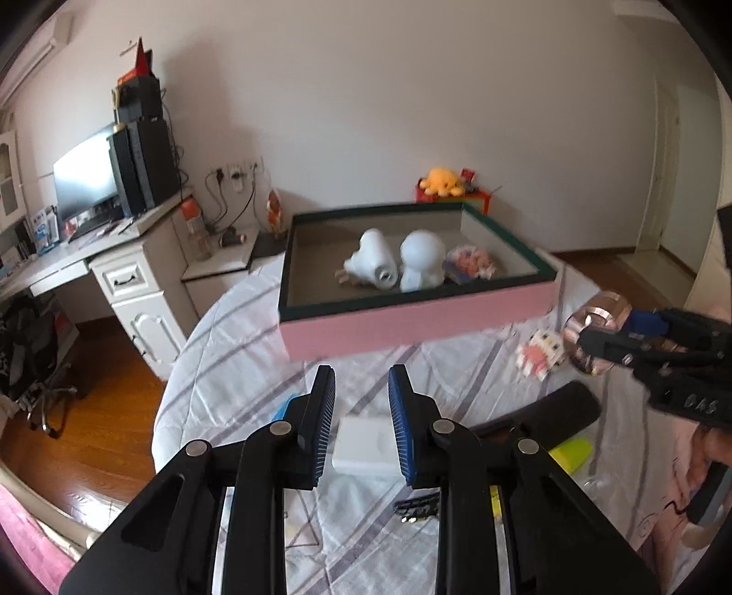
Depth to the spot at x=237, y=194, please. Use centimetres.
Close to 117.4 cm.
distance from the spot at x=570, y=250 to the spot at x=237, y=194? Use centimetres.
~232.5 cm
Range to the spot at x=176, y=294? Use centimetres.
Looks like 92.9 cm.
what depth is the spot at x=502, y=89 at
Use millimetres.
I'd say 1044 mm.
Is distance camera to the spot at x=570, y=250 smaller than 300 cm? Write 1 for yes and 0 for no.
1
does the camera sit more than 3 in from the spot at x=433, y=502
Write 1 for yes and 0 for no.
1
